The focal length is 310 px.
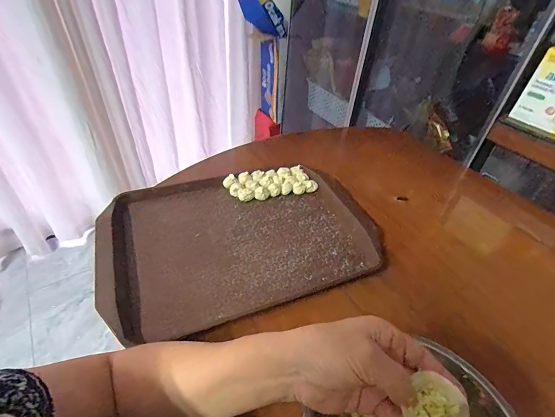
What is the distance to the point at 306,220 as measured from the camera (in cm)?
56.1

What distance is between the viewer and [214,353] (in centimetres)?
29.2

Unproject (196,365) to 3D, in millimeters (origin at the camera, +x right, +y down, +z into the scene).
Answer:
(-76, 147, 292)

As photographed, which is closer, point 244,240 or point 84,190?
point 244,240

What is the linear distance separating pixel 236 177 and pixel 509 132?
2.195ft

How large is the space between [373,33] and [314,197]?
2.333ft

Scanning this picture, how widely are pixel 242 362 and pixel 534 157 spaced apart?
2.642 ft

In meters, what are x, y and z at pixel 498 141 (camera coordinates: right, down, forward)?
(0.551, -0.166, 0.774)

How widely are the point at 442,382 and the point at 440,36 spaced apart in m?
1.13

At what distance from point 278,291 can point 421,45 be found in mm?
1027

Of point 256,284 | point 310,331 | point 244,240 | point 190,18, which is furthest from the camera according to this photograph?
point 190,18

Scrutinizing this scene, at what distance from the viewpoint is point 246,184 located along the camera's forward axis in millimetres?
605

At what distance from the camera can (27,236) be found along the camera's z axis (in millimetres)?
1535

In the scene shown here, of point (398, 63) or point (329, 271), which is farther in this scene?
point (398, 63)

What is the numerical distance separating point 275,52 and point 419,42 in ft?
2.34

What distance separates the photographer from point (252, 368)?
267 millimetres

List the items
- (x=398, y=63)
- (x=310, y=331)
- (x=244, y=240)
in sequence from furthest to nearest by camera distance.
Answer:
(x=398, y=63)
(x=244, y=240)
(x=310, y=331)

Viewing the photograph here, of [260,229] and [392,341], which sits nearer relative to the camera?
[392,341]

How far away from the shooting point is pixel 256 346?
0.27 metres

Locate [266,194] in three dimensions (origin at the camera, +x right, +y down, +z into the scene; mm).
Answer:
(-22, -27, 593)

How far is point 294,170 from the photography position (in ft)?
2.15

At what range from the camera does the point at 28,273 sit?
1.46 m

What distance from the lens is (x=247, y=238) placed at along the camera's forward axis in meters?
0.51
